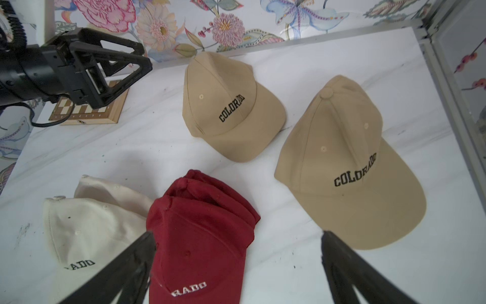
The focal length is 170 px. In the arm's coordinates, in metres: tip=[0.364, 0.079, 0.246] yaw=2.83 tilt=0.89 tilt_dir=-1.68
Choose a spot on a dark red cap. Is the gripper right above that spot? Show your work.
Dark red cap: pixel (203, 236)
Where the gripper would land: (268, 230)
Gap right in the image ≈ -0.075 m
Gap up in the image ≈ -0.006 m
Image right, in the arm's axes = (cos(yaw), sin(yaw)) = (cos(2.83), sin(2.83)) = (-0.952, 0.307)
Image up, in the arm's axes = (-sin(yaw), cos(yaw)) = (-0.307, -0.952)
Move = gap right × image right + gap up × image up = -0.075 × (-0.952, 0.307) + (-0.006) × (-0.307, -0.952) = (0.073, -0.017) m
Target = tip + move = (0.364, 0.079) + (0.073, -0.017) = (0.437, 0.062) m
Length of the move = √(0.073² + (-0.017)²) = 0.075 m
Lined up (within 0.02 m)? 0.075 ≥ 0.02, so no
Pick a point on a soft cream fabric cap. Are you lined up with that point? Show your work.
Soft cream fabric cap: pixel (345, 174)
Where the gripper would land: (268, 230)
Gap right in the image ≈ 0.121 m
Gap up in the image ≈ 0.074 m
Image right, in the arm's axes = (cos(yaw), sin(yaw)) = (cos(2.83), sin(2.83)) = (-0.952, 0.307)
Image up, in the arm's axes = (-sin(yaw), cos(yaw)) = (-0.307, -0.952)
Move = gap right × image right + gap up × image up = 0.121 × (-0.952, 0.307) + 0.074 × (-0.307, -0.952) = (-0.138, -0.033) m
Target = tip + move = (0.364, 0.079) + (-0.138, -0.033) = (0.226, 0.046) m
Length of the move = √((-0.138)² + (-0.033)²) = 0.142 m
Lined up (within 0.02 m)? 0.142 ≥ 0.02, so no
